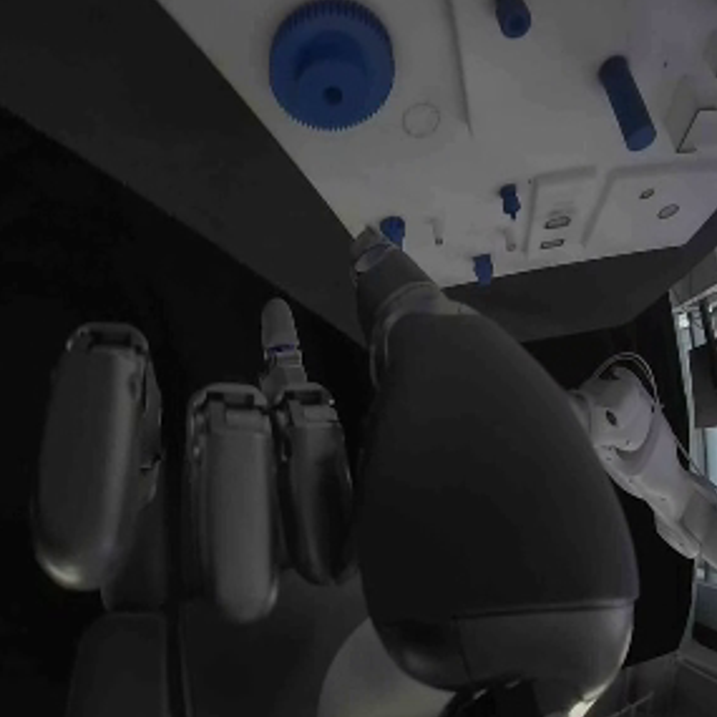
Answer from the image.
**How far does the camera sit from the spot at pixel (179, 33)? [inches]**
4.7 inches.

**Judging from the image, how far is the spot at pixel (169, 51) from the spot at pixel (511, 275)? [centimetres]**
39.2 centimetres.

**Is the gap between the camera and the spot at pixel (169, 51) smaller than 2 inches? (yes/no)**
No.

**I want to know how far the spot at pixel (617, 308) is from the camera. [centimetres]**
52.1 centimetres.

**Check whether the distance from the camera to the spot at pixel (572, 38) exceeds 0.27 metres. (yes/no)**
No.

